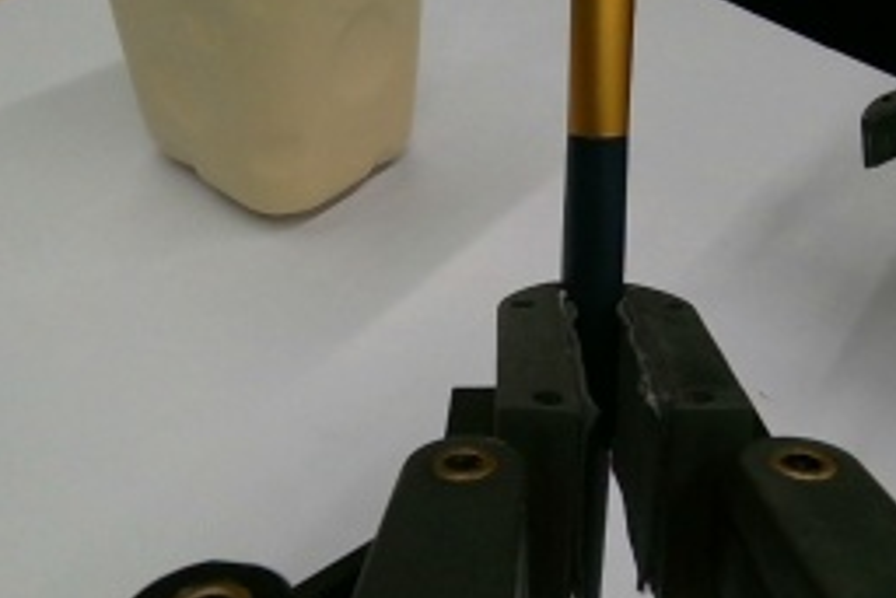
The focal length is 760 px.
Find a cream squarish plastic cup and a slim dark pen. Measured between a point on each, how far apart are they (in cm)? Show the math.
Cream squarish plastic cup: pixel (267, 19), depth ≈ 22.0 cm
Slim dark pen: pixel (600, 43), depth ≈ 8.5 cm
Offset across the image ≈ 10.7 cm
Depth offset = 22.0 − 8.5 = 13.5 cm
Total distance = √(offset across the image² + depth offset²) = √(10.7² + 13.5²) = 17.2 cm
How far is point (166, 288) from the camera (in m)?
0.259
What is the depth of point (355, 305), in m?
0.269
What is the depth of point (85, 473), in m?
0.213
